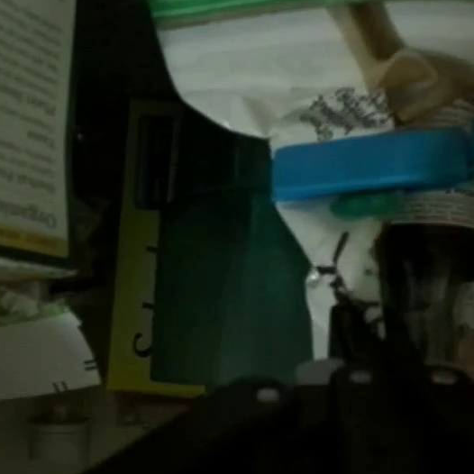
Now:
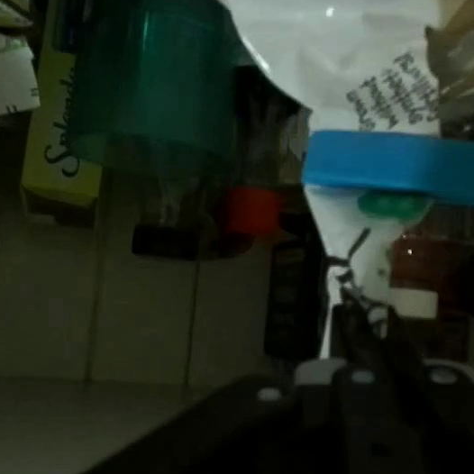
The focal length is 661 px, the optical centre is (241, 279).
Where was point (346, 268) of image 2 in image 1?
moved
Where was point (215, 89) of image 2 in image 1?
hidden
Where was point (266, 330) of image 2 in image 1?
out of view
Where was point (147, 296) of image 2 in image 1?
out of view
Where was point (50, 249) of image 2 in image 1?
hidden
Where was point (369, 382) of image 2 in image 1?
on the gripper
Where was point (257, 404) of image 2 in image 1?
on the gripper
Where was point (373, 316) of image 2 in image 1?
on the gripper
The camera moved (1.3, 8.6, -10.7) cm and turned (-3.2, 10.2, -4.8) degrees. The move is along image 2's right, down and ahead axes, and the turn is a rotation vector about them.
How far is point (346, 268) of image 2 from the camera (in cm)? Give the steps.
Match in image 1: it moved, so can't triangulate
Depth ~ 16.1 cm
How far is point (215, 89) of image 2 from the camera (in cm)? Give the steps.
Match in image 1: hidden, so can't triangulate
Depth ~ 33.6 cm
